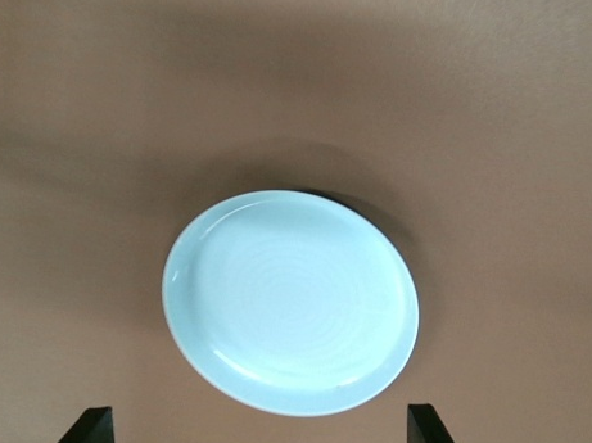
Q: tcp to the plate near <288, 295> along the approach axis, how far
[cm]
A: approximately 19.9 centimeters
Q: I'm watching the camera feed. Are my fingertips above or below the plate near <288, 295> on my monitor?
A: below
